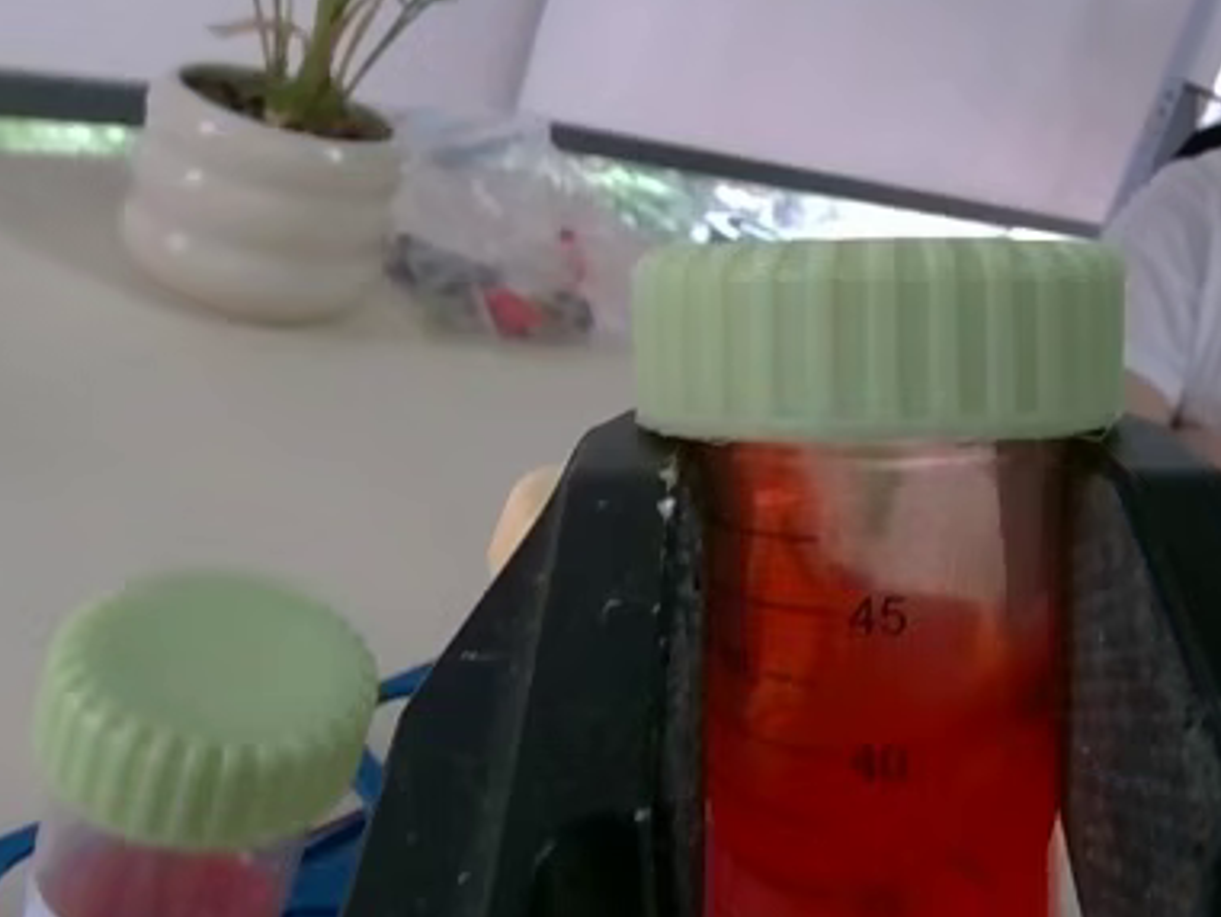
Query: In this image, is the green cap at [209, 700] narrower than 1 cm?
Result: Nope
